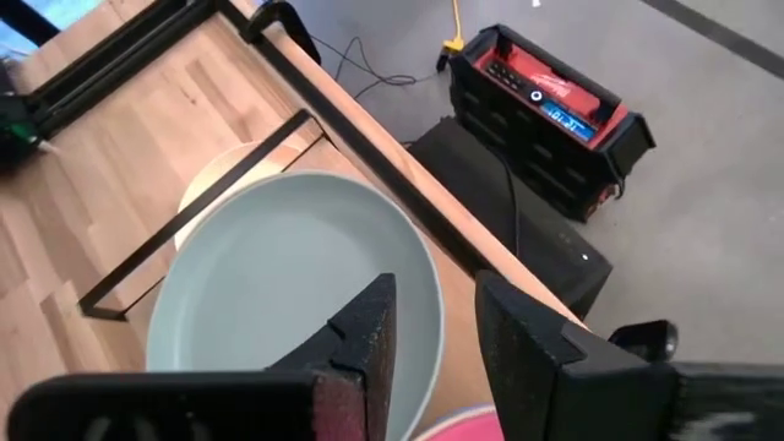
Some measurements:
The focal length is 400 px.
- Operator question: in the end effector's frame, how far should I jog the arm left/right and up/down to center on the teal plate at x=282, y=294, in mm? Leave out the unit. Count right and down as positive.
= (-86, 78)
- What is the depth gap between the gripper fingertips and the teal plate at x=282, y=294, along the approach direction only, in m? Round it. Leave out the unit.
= 0.13
